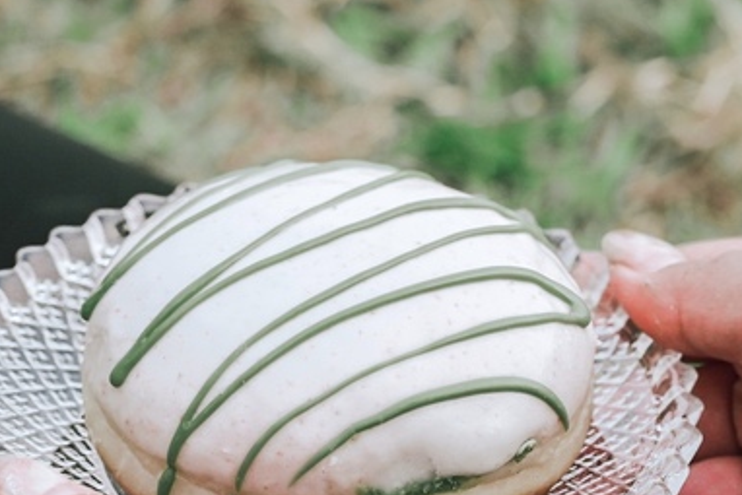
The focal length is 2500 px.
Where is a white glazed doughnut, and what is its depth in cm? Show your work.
Pixel: (338, 362)
Opposite edges: (88, 344), (589, 373)
Apparent size = sqrt((589 - 88)^2 + (373 - 344)^2) = 502 px
Physical size: about 9.1 cm
Distance from the camera = focal length * physical size / apparent size = 2500 * 9.1 / 502 = 45.3 cm
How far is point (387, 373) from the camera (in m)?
0.446
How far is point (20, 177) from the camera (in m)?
0.588
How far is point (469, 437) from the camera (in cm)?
44.8
